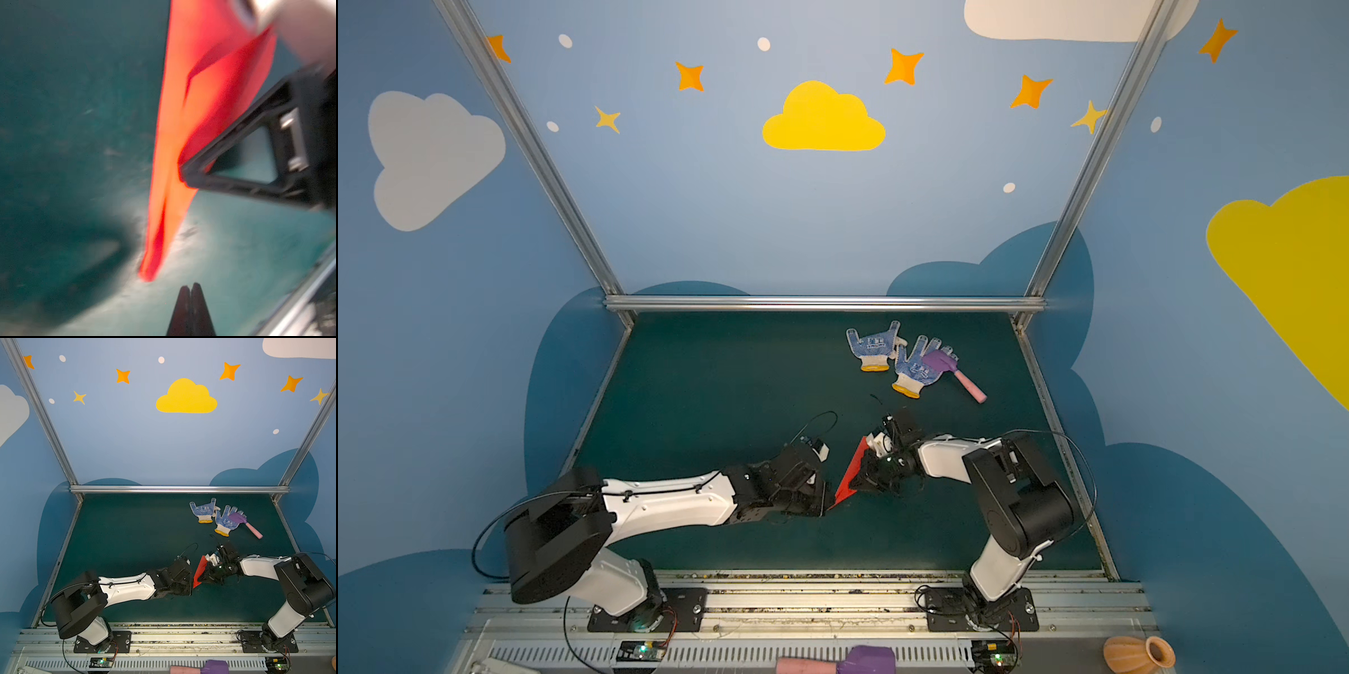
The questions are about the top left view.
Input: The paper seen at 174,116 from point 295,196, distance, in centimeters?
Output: Approx. 8.8 centimeters
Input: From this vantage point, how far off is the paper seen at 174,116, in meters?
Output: Approx. 0.131 meters
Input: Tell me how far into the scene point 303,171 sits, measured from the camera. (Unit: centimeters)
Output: Approx. 8.7 centimeters
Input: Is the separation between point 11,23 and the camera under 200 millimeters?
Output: Yes
